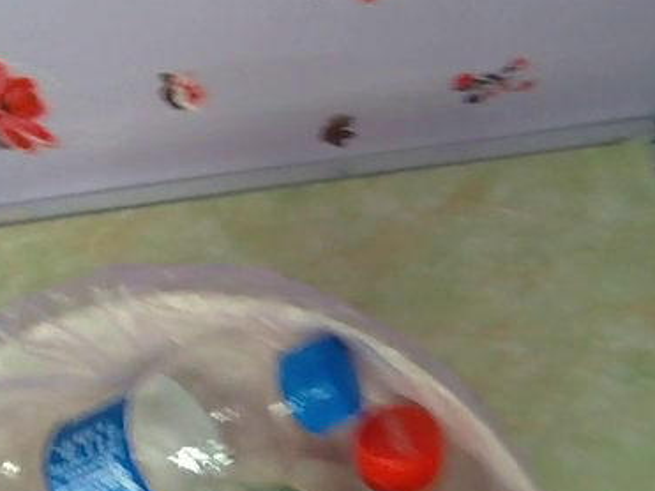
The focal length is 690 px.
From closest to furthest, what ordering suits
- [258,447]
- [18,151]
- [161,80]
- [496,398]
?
[258,447], [496,398], [161,80], [18,151]

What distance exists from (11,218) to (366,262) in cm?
35.8

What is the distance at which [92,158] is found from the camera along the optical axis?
64.0 centimetres

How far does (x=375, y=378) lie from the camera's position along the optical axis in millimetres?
239

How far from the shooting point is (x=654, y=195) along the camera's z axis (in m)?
0.601

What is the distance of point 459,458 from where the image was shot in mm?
230

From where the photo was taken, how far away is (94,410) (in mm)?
244

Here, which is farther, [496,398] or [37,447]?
[496,398]

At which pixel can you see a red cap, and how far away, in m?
[399, 447], 0.223 m

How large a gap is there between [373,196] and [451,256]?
9.1cm

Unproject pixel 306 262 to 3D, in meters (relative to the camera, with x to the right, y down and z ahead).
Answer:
(-0.019, 0.015, 0.596)

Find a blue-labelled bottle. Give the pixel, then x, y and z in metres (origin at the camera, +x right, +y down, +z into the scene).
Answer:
(124, 470), at (-0.069, 0.077, 0.226)

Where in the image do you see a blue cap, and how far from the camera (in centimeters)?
(320, 384), 22.6 centimeters

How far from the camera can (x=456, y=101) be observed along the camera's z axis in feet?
2.051

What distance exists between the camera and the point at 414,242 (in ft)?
1.961

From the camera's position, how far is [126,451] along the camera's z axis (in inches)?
8.92

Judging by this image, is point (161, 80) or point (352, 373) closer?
point (352, 373)

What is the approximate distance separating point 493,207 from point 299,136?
0.607 feet

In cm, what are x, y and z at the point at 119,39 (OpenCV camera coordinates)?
(-16.3, -16.0, 53.5)

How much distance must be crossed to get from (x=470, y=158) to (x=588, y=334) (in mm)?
196
